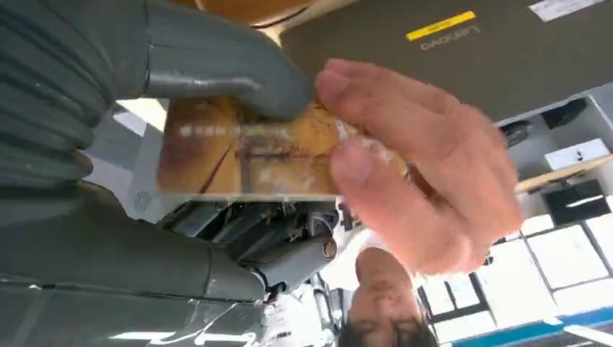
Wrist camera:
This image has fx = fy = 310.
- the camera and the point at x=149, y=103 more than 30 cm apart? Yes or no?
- Yes.
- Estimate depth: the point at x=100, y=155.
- 166.4 cm.
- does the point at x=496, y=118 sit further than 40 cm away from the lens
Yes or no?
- No.
